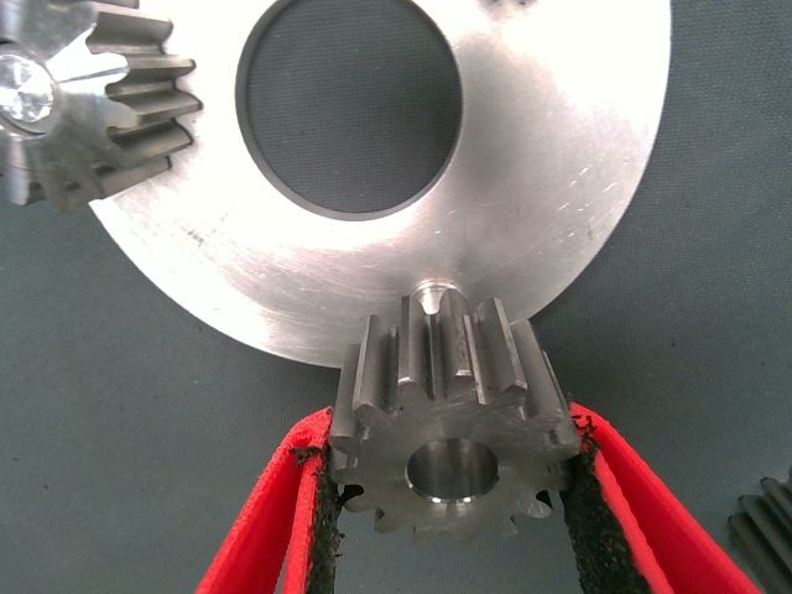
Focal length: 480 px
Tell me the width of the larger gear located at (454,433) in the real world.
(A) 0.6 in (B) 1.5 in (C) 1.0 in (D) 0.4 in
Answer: (B) 1.5 in
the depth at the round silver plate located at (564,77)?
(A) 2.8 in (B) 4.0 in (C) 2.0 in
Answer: (B) 4.0 in
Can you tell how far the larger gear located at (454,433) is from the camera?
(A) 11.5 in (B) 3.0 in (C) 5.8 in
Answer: (B) 3.0 in
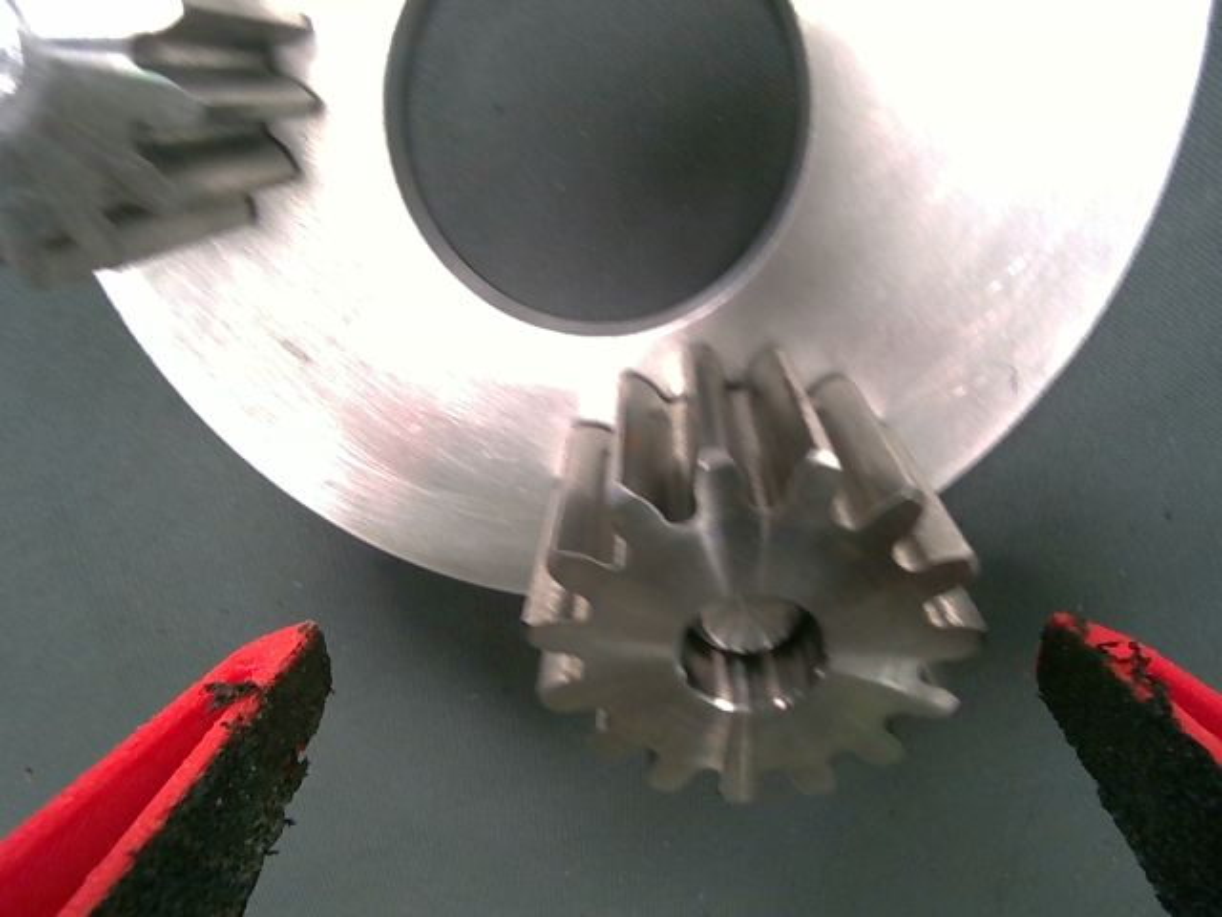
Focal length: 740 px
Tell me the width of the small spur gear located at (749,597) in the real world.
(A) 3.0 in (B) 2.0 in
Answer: (B) 2.0 in
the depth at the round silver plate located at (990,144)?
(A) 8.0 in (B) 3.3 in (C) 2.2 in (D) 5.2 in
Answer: (B) 3.3 in
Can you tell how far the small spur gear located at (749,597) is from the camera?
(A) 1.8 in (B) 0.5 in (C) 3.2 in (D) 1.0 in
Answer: (C) 3.2 in
